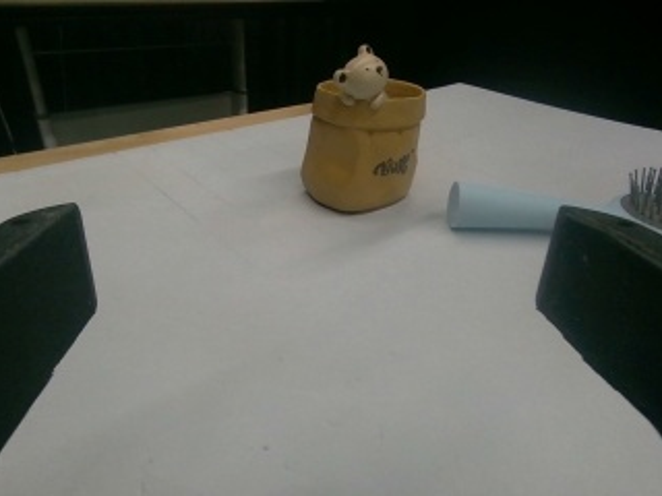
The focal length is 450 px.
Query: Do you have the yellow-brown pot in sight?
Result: yes
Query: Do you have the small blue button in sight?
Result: no
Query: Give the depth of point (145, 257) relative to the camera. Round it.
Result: 25 centimeters
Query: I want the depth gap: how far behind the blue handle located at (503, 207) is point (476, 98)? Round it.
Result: 33 centimeters
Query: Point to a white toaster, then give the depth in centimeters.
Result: I don't see any white toaster in this image.
